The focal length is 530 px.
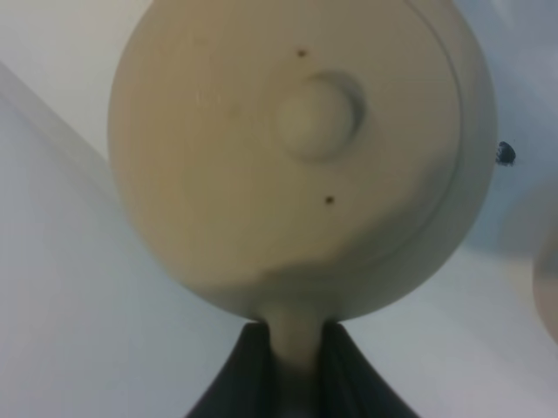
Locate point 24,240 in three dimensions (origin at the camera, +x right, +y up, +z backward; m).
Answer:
(-0.194, -0.025, -0.408)

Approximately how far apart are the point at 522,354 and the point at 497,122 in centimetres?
13.5

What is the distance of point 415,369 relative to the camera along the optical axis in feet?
1.135

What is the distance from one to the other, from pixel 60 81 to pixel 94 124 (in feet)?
0.120

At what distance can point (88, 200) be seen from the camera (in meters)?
0.424

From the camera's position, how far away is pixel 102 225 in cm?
42.3

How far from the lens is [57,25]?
336mm

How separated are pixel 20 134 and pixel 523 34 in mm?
373

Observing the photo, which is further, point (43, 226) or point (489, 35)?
point (43, 226)

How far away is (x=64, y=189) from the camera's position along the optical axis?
0.422 meters

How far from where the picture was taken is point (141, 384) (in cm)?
39.7

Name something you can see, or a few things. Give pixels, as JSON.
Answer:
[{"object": "teapot", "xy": [296, 149]}]

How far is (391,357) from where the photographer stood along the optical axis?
35.6 centimetres

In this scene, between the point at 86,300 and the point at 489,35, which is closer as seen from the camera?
the point at 489,35

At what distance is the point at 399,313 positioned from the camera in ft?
1.043

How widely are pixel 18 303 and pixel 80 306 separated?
4.3 cm

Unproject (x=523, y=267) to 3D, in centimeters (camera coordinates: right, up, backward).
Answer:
(10.6, -2.6, -23.2)
